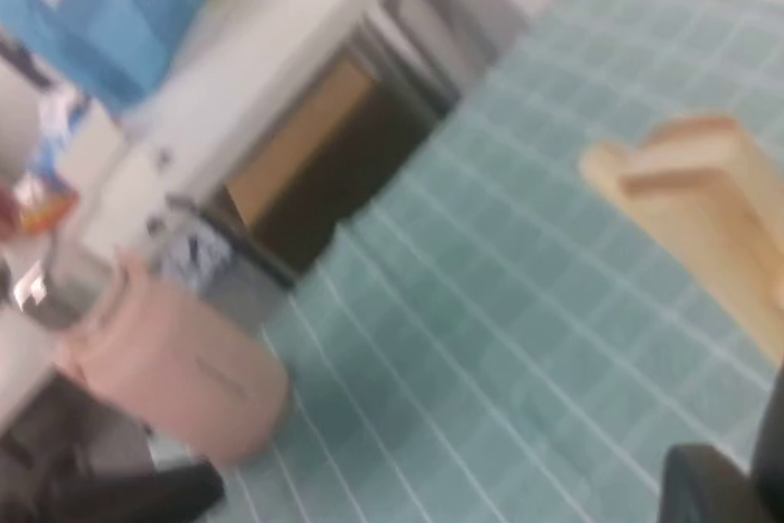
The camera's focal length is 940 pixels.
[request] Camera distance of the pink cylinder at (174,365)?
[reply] approx. 75.1 centimetres
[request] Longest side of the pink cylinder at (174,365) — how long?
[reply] approx. 18.2 centimetres
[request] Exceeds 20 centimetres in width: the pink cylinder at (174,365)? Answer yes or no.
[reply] no
